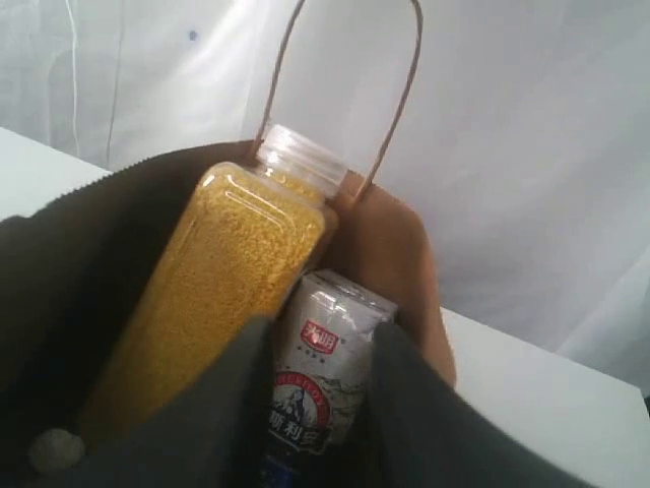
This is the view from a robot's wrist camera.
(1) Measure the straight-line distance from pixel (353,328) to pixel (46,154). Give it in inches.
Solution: Estimated: 17.9 inches.
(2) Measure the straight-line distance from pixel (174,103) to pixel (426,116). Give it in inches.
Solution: Estimated: 11.6 inches.
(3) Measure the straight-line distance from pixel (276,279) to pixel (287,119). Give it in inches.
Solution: Estimated: 15.5 inches.
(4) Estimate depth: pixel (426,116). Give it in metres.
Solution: I'd estimate 0.533 metres.
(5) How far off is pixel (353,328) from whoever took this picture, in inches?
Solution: Roughly 8.7 inches from the viewpoint.
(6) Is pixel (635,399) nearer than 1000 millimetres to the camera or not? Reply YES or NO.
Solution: YES.
